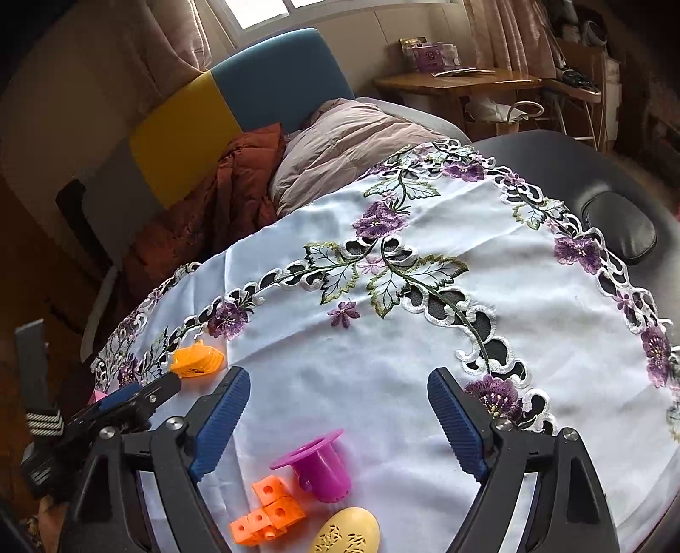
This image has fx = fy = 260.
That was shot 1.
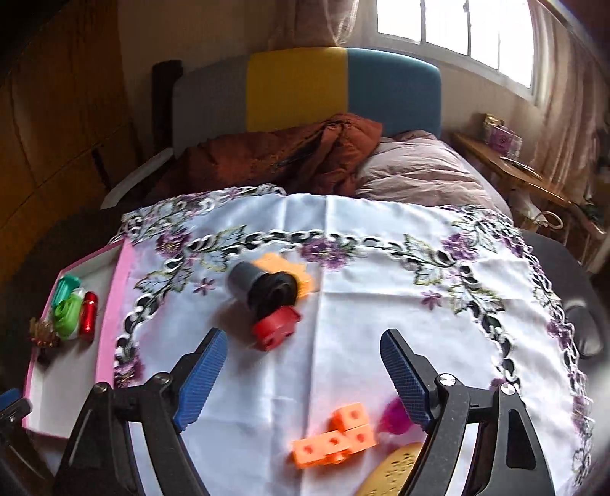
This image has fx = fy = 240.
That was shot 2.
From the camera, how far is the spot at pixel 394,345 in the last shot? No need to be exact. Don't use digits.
Ninety-five millimetres
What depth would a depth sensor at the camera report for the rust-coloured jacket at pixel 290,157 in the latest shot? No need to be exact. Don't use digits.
Five hundred seventy-nine millimetres
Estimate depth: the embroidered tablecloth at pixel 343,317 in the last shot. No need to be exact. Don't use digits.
Two hundred thirty-four millimetres
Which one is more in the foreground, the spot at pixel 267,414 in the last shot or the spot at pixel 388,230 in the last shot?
The spot at pixel 267,414 in the last shot
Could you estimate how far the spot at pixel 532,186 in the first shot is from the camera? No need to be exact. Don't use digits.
Two hundred forty-one millimetres
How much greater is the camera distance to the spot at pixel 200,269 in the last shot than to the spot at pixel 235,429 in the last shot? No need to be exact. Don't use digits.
One hundred twenty-three millimetres
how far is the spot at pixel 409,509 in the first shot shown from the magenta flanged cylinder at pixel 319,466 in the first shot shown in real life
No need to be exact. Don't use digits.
Seventy millimetres
